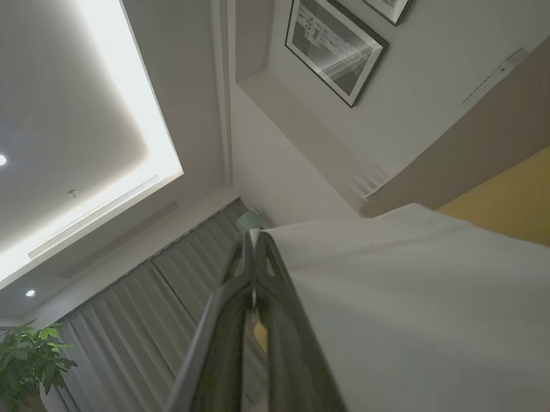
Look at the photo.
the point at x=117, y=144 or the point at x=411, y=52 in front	The point at x=411, y=52.
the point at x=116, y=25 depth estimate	1.37 meters.
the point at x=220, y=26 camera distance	1.72 meters.
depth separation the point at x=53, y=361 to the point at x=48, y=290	0.63 meters.
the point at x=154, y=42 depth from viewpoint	1.60 meters.
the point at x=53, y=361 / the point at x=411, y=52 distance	3.30 meters.
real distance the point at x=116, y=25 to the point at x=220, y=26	0.62 meters.
